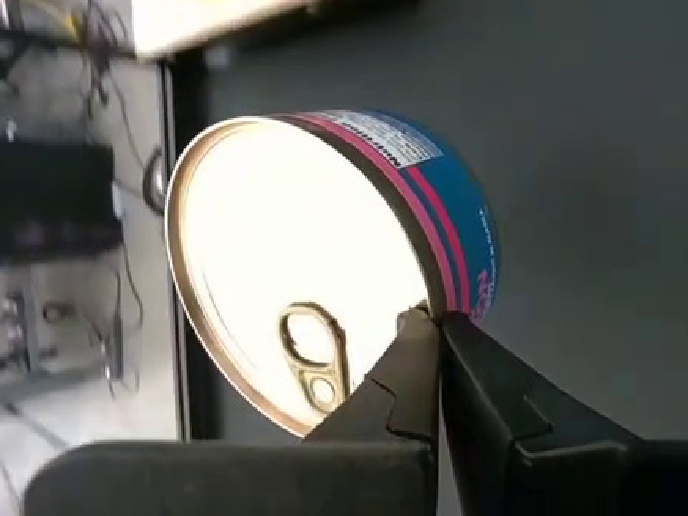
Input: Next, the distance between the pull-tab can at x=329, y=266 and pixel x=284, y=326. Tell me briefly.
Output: That's roughly 26 millimetres.
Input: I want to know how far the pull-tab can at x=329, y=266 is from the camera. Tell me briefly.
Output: Approximately 126 millimetres.
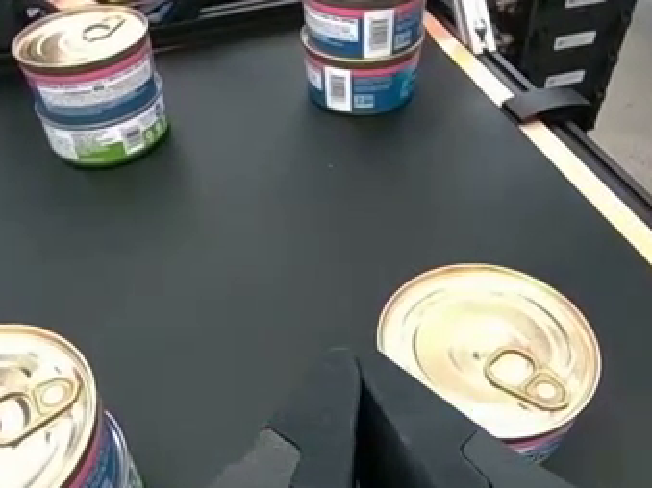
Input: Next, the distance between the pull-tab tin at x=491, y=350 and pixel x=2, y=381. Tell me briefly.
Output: That's roughly 183 millimetres.
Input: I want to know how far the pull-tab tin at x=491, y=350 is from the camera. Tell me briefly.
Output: Approximately 249 millimetres.
